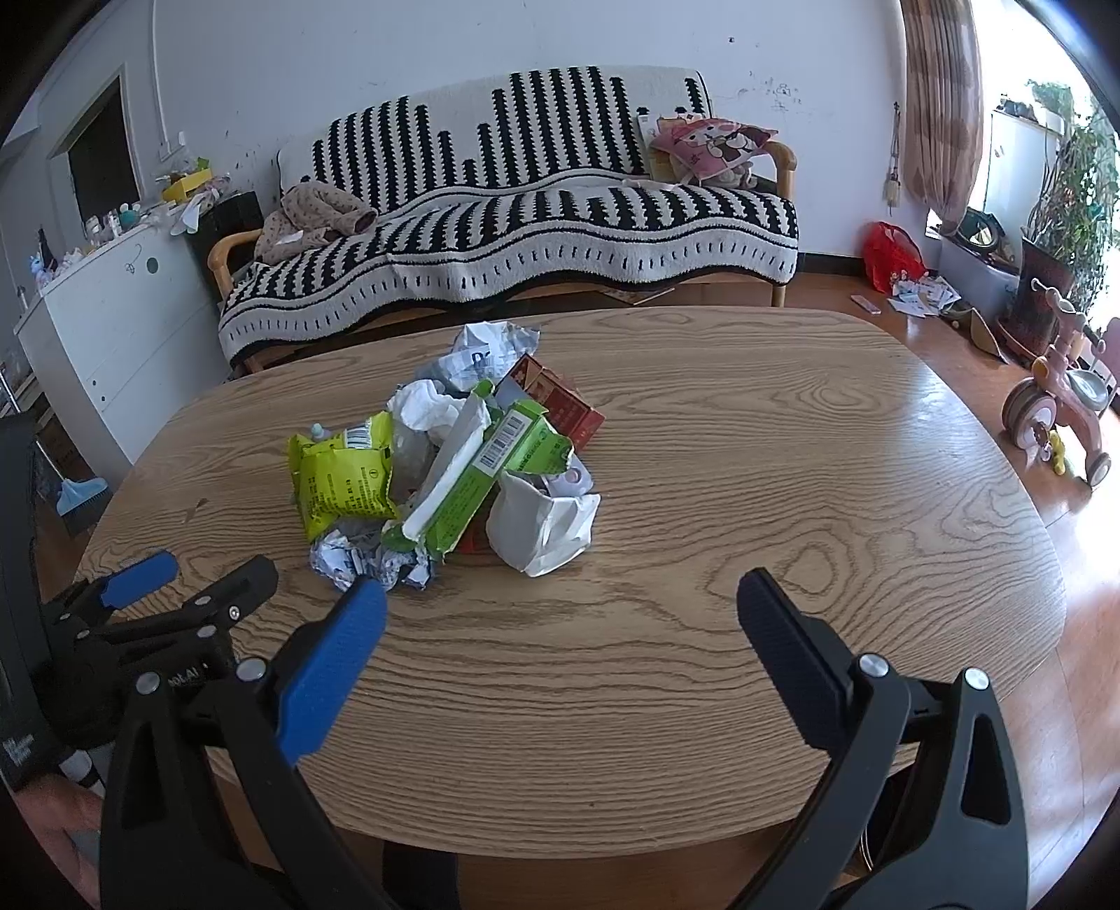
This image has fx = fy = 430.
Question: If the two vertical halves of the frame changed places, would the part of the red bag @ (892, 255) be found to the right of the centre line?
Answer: no

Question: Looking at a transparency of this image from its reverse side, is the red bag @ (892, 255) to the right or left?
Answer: left

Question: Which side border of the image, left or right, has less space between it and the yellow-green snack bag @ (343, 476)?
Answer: left

